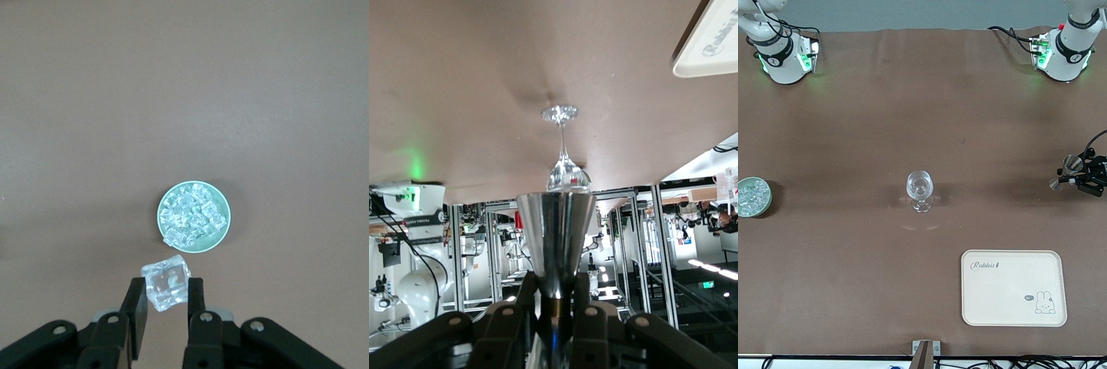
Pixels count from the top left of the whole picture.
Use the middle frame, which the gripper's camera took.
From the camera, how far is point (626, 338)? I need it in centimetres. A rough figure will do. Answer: 11
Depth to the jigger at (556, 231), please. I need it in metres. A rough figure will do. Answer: 0.13
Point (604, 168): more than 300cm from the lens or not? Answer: no
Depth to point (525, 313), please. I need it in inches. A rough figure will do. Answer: 5
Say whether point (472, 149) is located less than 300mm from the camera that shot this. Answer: no
